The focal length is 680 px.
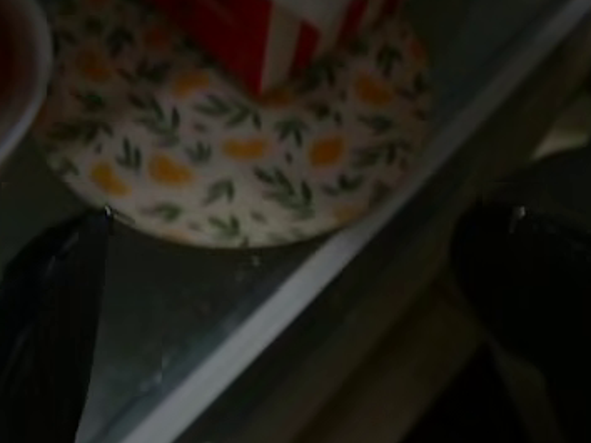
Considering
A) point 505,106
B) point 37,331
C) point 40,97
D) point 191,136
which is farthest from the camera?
point 505,106

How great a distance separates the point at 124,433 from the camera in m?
0.238

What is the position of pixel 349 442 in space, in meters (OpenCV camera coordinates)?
(0.040, 0.163, 0.530)

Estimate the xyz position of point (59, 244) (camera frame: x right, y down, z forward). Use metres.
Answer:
(-0.030, 0.003, 0.088)

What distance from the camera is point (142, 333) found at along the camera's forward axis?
26.0 cm

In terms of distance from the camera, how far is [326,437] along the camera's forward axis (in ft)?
1.724

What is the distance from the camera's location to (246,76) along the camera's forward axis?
0.293 m

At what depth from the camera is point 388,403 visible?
0.546 meters

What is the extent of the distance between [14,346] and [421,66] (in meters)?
0.279

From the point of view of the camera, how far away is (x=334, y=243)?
279 mm

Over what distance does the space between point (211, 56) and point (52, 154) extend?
0.087m

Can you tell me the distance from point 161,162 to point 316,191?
0.217ft

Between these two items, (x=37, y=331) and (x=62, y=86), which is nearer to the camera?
(x=37, y=331)

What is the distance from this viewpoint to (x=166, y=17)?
0.322 meters

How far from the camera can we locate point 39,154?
0.908ft

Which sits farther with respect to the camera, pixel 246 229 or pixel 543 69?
pixel 543 69

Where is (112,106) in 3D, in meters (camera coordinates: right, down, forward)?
(-0.081, -0.051, 0.295)

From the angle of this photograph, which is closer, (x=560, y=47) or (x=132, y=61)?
(x=132, y=61)

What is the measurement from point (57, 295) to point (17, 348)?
1.1 centimetres

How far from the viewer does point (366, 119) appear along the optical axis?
1.011ft

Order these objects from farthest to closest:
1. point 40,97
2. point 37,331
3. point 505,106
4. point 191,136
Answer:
point 505,106 > point 191,136 > point 40,97 > point 37,331

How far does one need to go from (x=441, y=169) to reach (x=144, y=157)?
135 mm

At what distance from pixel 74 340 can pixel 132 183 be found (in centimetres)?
19.4
